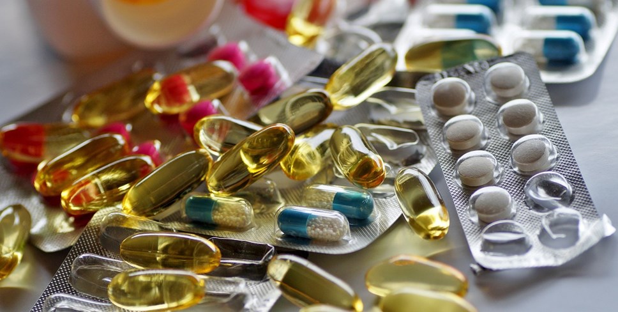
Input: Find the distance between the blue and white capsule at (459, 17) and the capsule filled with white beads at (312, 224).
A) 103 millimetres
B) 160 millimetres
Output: A)
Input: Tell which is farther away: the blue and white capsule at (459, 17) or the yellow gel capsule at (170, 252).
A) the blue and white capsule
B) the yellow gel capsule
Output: A)
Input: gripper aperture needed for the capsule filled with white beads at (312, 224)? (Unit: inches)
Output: 0.3 inches
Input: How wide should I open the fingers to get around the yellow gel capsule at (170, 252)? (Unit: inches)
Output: 0.3 inches
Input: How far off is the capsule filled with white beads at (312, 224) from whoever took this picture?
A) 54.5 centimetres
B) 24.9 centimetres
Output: B)
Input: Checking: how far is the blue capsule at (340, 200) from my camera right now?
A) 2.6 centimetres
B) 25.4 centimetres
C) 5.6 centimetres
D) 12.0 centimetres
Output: B)
